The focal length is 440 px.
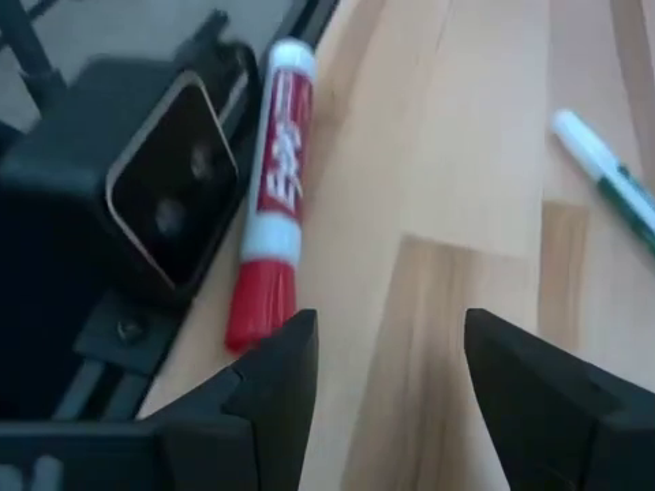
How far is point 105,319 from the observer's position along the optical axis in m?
0.124

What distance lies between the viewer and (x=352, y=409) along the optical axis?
109 millimetres

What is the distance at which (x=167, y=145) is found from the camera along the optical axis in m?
0.105

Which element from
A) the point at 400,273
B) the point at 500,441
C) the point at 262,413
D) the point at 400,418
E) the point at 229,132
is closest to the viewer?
the point at 262,413

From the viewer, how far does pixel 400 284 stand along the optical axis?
0.127 meters

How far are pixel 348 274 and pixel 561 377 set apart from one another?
70mm

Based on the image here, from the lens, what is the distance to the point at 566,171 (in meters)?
0.147

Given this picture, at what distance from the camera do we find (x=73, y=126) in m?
0.098

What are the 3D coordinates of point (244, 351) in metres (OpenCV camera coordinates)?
(-0.021, 0.027, 0.115)

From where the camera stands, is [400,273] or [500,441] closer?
[500,441]

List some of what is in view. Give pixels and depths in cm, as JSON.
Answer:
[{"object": "red marker", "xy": [272, 191], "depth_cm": 13.1}]

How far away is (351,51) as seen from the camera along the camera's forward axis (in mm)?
185

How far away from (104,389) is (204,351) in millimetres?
26

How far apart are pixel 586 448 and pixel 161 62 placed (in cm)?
11.7

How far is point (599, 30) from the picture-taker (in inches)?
7.43

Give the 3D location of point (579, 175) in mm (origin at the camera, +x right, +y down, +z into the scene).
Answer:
(86, -24, 146)

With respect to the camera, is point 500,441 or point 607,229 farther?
point 607,229

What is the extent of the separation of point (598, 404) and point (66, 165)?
0.104 meters
